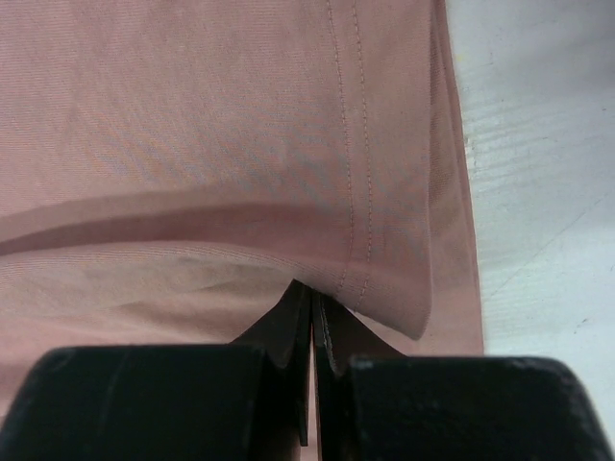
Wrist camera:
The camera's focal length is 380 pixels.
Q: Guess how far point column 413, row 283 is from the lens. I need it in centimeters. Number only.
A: 14.2
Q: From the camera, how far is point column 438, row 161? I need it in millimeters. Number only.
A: 120
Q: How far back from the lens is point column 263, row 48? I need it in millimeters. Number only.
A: 108
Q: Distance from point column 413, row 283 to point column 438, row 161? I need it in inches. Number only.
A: 1.8
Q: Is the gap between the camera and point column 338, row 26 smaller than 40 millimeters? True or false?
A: False.
